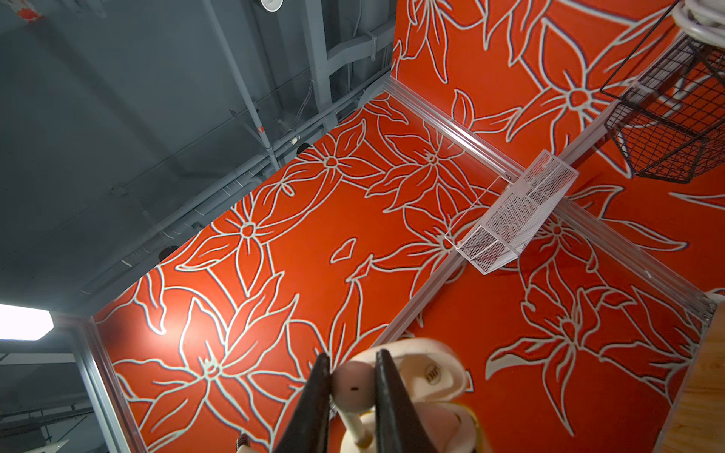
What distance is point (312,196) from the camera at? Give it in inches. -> Roughly 28.4 in
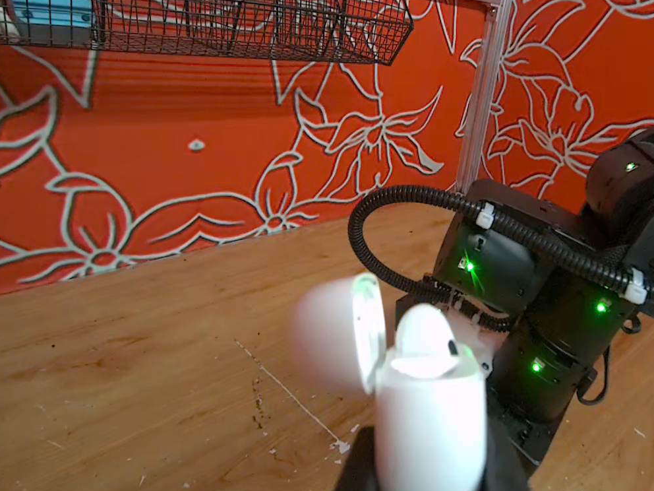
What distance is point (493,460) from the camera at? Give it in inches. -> Roughly 3.2 in
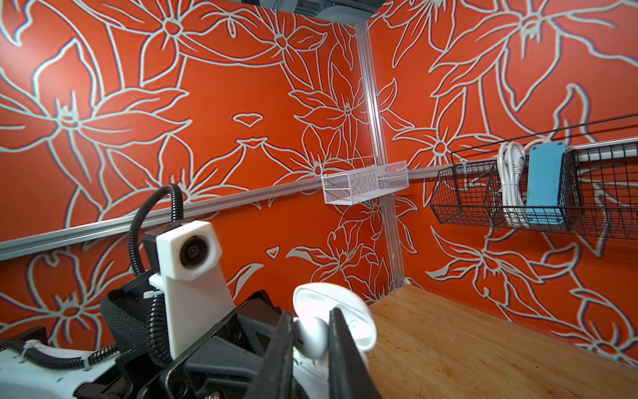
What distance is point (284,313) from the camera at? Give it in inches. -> Roughly 3.5 in
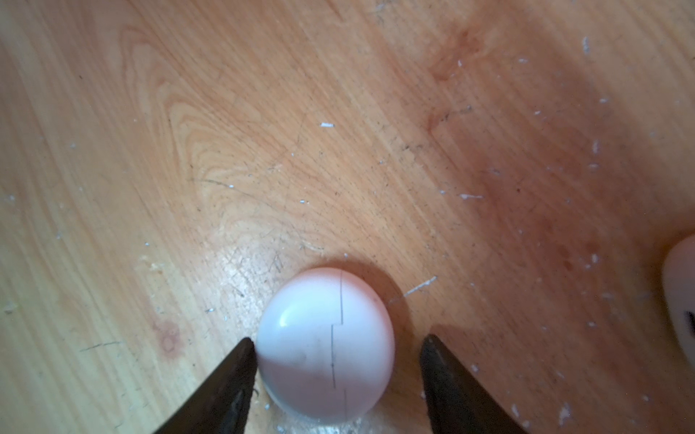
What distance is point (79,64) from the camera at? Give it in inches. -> Roughly 4.6 in
